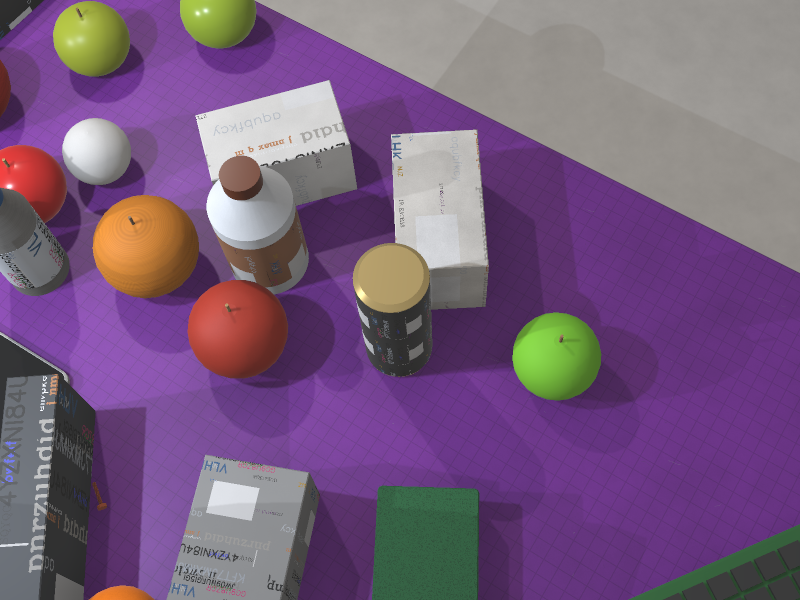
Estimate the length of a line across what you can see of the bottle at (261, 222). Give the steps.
Real span ≈ 6.2 cm
Edges: (219, 241), (295, 208)
Apparent span = √((295 − 219)² + (241 − 208)²) = 83 px
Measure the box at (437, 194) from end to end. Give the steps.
Real span ≈ 14.0 cm
Edges: (434, 132), (445, 308)
Apparent span = √((445 − 434)² + (308 − 132)²) = 176 px
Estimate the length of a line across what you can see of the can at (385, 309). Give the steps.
Real span ≈ 5.1 cm
Edges: (358, 311), (430, 308)
Apparent span = √((430 − 358)² + (311 − 308)²) = 72 px
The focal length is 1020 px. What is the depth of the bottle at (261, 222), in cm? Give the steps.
Distance = focal length × real span / apparent span = 1020 × 6.2 / 83 = 76.2 cm
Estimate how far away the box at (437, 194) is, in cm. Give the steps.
Distance = focal length × real span / apparent span = 1020 × 14.0 / 176 = 81.1 cm
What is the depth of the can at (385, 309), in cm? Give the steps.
Distance = focal length × real span / apparent span = 1020 × 5.1 / 72 = 72.2 cm
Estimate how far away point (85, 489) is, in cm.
77.1
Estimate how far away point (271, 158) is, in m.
0.81
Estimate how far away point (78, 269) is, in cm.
86.3
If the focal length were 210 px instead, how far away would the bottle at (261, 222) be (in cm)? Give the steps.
Distance = focal length × real span / apparent span = 210 × 6.2 / 83 = 15.7 cm
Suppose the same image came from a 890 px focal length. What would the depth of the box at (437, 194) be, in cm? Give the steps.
Distance = focal length × real span / apparent span = 890 × 14.0 / 176 = 70.8 cm
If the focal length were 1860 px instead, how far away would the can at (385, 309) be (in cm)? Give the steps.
Distance = focal length × real span / apparent span = 1860 × 5.1 / 72 = 131.8 cm
